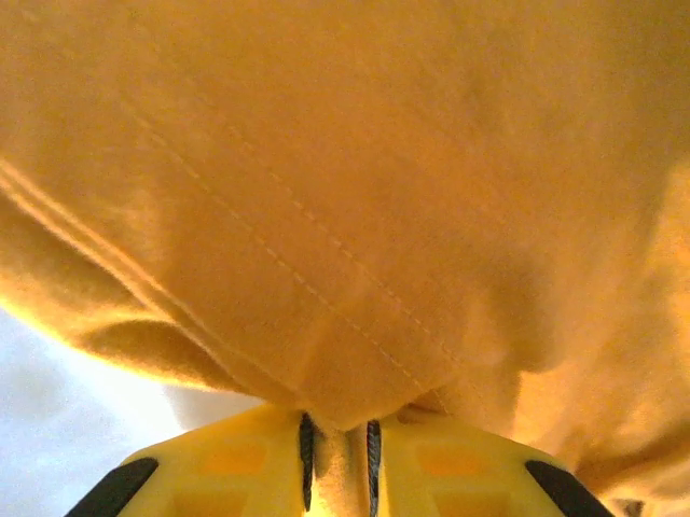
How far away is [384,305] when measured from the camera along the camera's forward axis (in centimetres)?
8.0

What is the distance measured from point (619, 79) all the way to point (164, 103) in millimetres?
88

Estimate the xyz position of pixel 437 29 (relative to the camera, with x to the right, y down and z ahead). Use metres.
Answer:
(0.017, -0.041, 0.074)

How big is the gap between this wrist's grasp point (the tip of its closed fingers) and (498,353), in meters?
0.040

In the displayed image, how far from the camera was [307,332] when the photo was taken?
0.076 m

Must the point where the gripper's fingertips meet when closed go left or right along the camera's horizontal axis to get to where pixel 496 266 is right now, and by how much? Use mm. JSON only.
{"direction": "right", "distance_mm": 33}

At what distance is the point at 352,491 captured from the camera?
8.5cm

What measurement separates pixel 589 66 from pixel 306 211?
0.210ft

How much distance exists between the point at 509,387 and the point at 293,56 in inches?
3.62

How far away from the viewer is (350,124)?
74 millimetres

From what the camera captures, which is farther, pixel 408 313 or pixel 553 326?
pixel 553 326

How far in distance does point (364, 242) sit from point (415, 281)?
0.044 ft

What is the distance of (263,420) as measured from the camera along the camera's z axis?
7.7cm

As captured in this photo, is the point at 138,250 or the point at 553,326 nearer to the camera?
the point at 138,250

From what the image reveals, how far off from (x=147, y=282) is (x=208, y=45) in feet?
0.127

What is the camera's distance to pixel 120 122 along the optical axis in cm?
6.3

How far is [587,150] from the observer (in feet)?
0.299

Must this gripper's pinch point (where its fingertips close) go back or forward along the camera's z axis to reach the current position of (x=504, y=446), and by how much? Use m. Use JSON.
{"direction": "back", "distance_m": 0.025}

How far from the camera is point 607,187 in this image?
0.096 m

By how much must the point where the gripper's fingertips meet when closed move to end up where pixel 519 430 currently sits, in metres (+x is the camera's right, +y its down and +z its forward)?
(0.048, 0.011, 0.021)

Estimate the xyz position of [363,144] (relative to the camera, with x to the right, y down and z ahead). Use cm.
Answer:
(0.5, -2.1, 7.6)

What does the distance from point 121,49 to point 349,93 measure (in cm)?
3.6

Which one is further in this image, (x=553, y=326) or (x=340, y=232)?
(x=553, y=326)

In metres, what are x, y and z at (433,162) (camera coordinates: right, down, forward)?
(0.018, -0.019, 0.081)

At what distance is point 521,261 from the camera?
0.302 feet
